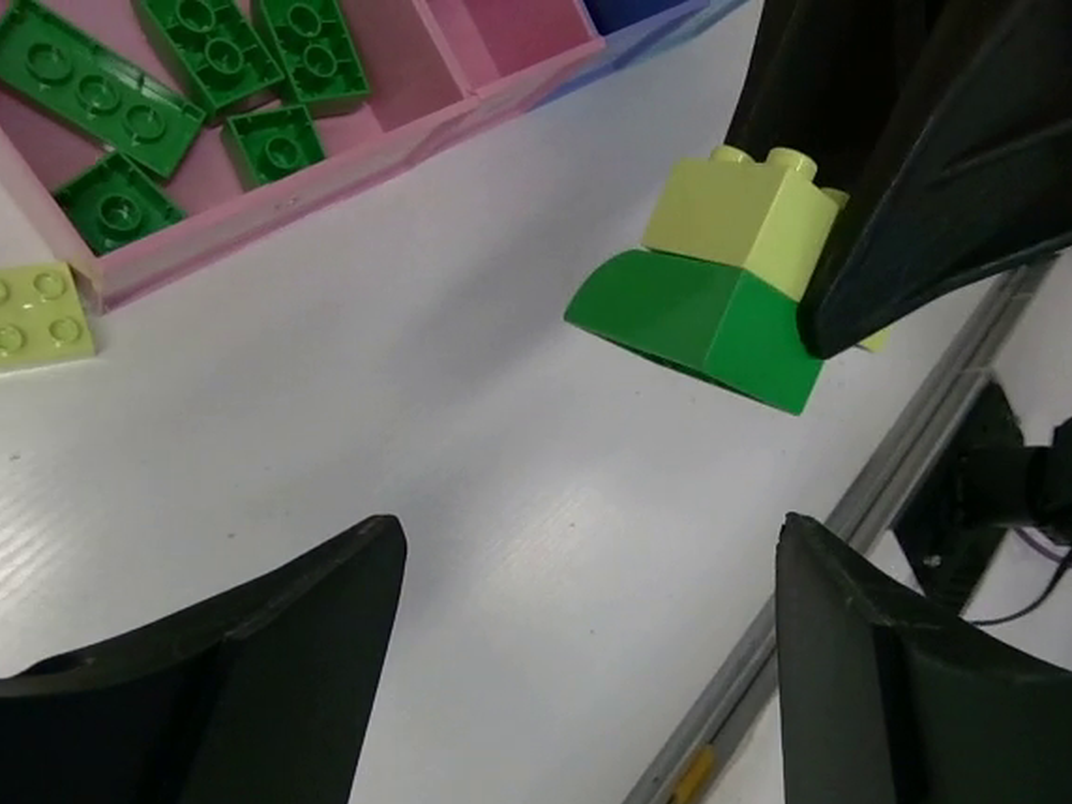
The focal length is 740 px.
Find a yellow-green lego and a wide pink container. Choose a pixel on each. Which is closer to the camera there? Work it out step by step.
Yellow-green lego: at (38, 319), depth ≈ 24.6 cm
Wide pink container: at (454, 66), depth ≈ 28.2 cm
Depths: 24.6 < 28.2
Closer to the camera: yellow-green lego
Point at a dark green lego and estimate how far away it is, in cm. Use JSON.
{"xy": [42, 57], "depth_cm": 25.5}
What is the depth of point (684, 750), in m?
0.429
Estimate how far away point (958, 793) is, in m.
0.064
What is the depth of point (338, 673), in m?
0.110
